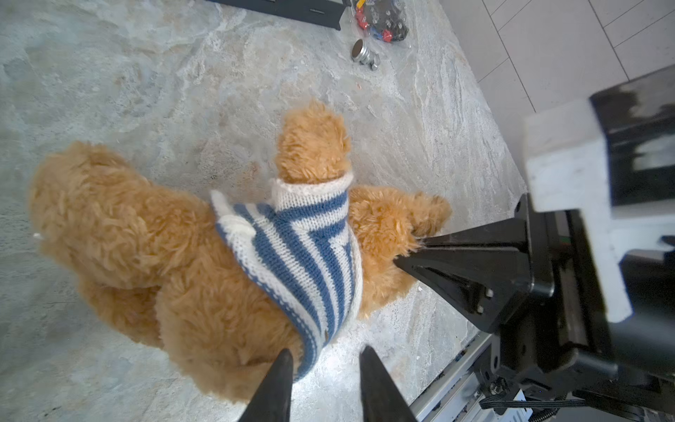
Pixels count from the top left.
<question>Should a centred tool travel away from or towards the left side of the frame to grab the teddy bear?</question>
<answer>Towards</answer>
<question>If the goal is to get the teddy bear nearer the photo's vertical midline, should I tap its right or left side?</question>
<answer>Left</answer>
